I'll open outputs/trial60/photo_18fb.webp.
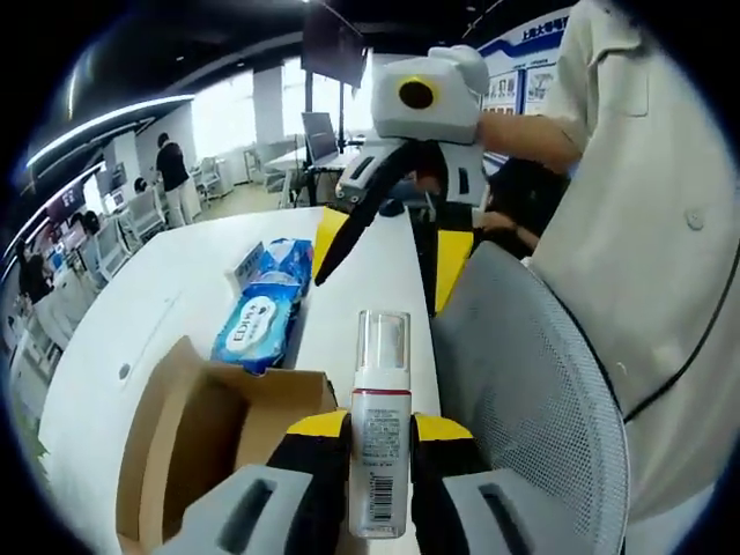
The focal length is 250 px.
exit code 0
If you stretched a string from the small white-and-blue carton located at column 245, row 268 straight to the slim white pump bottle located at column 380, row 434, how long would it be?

My estimate is 45 centimeters.

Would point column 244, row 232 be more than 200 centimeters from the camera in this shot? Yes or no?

No

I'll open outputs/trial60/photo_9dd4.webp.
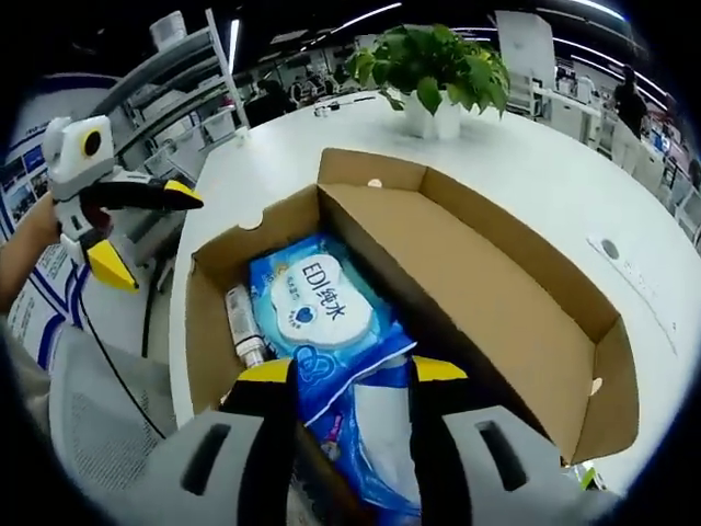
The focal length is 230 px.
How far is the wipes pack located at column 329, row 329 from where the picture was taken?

Roughly 16 centimeters.

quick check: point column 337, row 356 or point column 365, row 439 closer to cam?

Point column 365, row 439 is nearer.

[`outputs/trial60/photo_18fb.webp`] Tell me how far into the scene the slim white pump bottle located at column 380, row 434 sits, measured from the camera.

Depth: 9 centimeters.

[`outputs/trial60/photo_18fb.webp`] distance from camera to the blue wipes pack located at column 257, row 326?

Somewhere near 32 centimeters.

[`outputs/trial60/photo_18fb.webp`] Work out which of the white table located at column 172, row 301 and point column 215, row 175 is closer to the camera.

The white table located at column 172, row 301 is the nearer one.

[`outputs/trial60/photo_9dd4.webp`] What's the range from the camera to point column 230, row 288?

23 centimeters or so.

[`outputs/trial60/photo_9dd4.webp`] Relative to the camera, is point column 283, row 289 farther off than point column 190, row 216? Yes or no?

No

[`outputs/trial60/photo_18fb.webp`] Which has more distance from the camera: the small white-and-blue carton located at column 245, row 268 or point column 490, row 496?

The small white-and-blue carton located at column 245, row 268 is further away.

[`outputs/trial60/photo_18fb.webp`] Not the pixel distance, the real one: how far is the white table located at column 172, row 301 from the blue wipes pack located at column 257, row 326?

They're about 33 centimeters apart.

